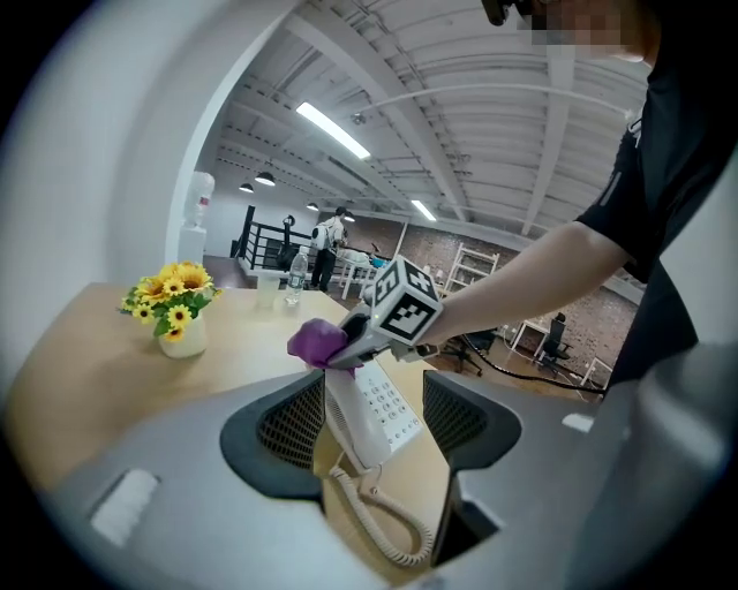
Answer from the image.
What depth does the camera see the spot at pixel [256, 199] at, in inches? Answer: Looks like 180.9 inches.
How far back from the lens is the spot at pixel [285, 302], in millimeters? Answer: 659 millimeters.
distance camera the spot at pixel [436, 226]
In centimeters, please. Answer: Estimated at 491.2 centimeters.
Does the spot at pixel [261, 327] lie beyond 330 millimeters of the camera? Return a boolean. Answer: true
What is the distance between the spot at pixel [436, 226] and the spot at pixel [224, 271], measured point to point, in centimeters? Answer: Close to 553.0 centimeters.
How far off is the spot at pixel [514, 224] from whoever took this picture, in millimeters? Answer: Looks like 3377 millimeters.
